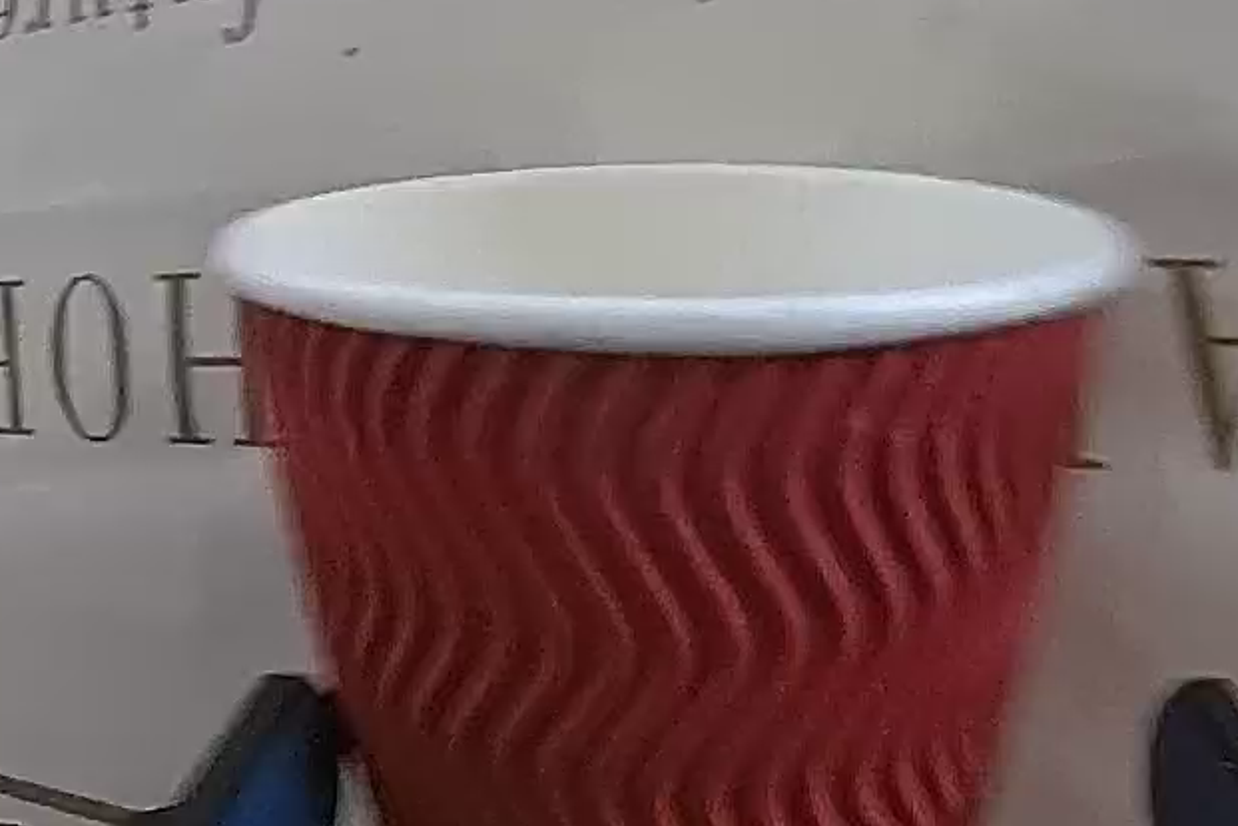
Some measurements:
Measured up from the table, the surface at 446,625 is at 7.6cm.
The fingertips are 4.0cm off the table.
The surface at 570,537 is 7.8cm above the table.
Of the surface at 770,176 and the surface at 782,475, the surface at 782,475 is higher.
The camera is 16.1cm above the table.
